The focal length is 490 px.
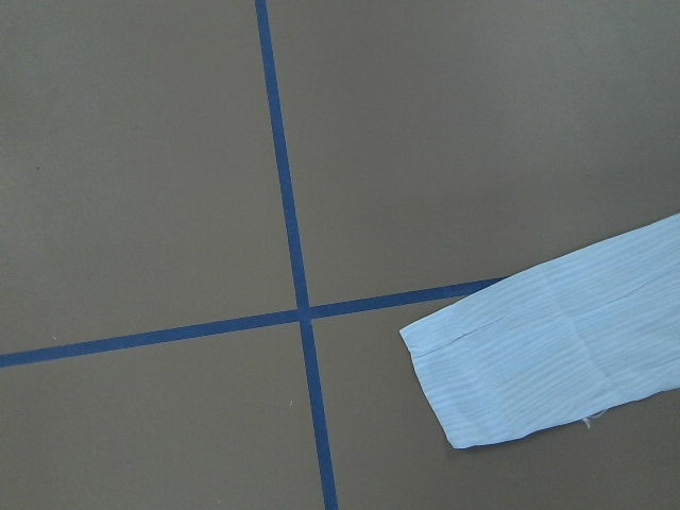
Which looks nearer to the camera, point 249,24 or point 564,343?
point 564,343

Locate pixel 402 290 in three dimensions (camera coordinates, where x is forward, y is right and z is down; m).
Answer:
(0.402, 0.050, 0.027)

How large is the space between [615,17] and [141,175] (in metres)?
0.446

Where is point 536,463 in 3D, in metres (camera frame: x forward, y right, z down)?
(0.378, 0.150, 0.158)

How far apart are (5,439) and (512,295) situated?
1.356 ft

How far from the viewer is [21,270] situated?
404mm

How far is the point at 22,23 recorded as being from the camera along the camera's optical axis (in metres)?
0.446

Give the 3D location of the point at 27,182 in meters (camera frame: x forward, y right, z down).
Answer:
(0.418, -0.266, -0.064)

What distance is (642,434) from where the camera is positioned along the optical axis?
38.2 centimetres

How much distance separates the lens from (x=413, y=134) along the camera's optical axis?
42.6cm

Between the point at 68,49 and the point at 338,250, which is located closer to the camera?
the point at 338,250

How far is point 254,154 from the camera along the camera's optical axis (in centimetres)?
42.2

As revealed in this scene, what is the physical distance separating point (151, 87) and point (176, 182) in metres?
0.091

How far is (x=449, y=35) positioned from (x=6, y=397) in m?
0.478

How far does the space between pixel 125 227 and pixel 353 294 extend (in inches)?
7.74

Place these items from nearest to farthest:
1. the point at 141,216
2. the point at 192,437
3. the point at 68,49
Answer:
the point at 192,437, the point at 141,216, the point at 68,49

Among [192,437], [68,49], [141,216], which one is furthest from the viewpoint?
[68,49]

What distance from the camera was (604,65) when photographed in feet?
1.438

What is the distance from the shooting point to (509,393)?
38.4 cm

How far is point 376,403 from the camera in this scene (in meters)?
0.386

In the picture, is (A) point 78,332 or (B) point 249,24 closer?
(A) point 78,332

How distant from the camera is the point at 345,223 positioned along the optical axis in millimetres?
411

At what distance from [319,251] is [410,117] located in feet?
0.466
